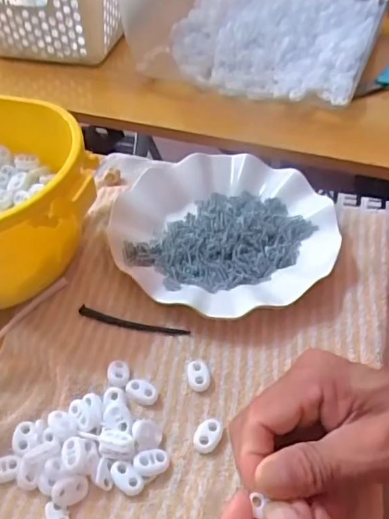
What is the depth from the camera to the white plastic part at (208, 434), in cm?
32.9
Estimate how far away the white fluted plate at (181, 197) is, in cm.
44.1
